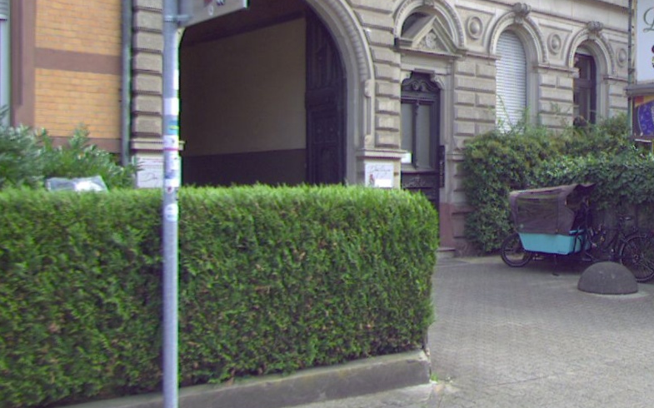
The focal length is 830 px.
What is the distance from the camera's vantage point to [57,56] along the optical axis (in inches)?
405

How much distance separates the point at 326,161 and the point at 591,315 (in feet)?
20.0

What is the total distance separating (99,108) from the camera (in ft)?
34.7

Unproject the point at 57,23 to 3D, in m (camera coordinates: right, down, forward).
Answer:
(-3.06, -2.03, 10.30)

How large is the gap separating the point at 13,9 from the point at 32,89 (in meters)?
0.88

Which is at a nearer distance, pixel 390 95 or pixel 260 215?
pixel 260 215

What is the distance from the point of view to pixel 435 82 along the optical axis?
13855mm

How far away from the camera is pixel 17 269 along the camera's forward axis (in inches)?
179

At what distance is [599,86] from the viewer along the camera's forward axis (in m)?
16.4

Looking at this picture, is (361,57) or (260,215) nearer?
(260,215)

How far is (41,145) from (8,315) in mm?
5696

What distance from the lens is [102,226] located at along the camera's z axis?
4.75 metres

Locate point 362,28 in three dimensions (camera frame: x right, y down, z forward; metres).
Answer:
(0.56, -2.55, 12.55)

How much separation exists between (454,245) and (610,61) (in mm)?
5709

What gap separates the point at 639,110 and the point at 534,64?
3.85 meters

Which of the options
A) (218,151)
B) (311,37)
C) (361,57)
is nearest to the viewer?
(361,57)

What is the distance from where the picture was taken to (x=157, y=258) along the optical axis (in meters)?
4.91

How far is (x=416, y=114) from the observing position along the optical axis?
45.0 feet

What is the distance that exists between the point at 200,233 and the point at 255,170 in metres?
10.9

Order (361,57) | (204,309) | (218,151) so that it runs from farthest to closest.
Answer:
1. (218,151)
2. (361,57)
3. (204,309)

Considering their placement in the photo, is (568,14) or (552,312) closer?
(552,312)

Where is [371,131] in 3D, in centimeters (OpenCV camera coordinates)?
(70, -105, 1266)

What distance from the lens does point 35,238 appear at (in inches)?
181
